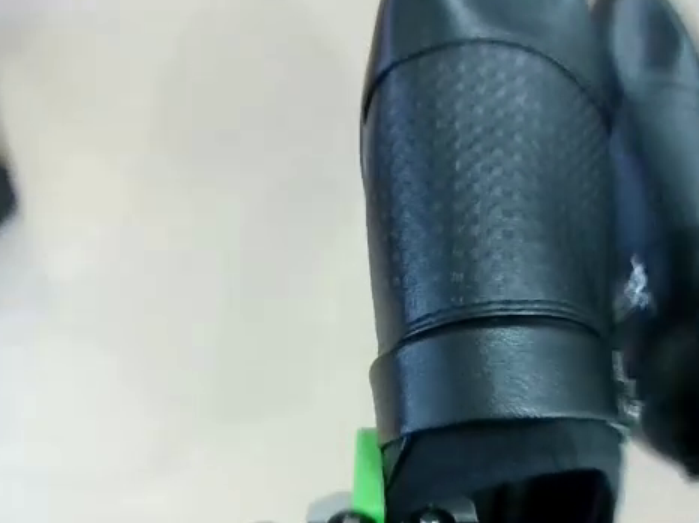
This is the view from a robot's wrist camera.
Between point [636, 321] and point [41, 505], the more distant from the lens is point [41, 505].
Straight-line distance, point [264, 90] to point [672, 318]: 10 in.
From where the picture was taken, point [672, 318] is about 8 in away.
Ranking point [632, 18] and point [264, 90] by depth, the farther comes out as point [264, 90].
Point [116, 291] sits 14 in from the camera.
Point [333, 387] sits 14 in from the camera.
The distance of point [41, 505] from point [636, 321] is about 22 in.
